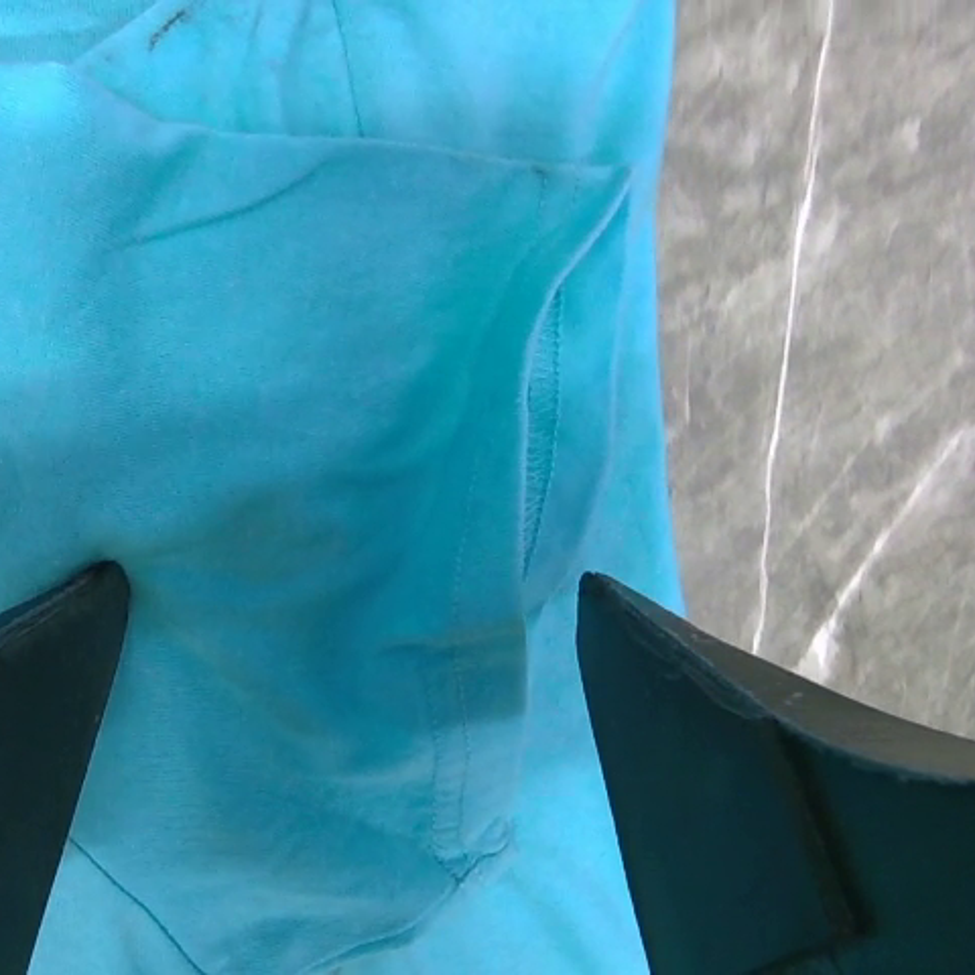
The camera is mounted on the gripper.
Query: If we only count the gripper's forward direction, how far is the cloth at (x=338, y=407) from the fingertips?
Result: ~3cm
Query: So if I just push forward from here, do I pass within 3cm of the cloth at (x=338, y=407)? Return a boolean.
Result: True
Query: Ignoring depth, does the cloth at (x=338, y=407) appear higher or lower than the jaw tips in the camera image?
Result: Higher
